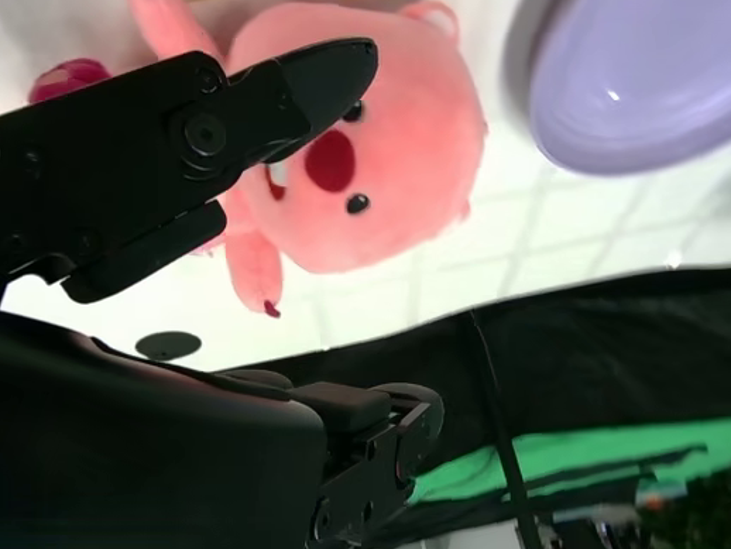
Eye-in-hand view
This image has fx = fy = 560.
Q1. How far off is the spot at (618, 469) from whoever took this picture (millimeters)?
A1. about 1086 millimeters

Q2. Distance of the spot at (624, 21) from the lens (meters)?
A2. about 0.295 meters

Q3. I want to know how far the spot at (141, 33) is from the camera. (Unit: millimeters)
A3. about 244 millimeters

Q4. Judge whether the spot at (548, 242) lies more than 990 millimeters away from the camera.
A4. no

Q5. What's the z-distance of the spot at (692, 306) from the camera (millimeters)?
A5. about 924 millimeters

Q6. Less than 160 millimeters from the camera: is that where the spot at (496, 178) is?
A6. no

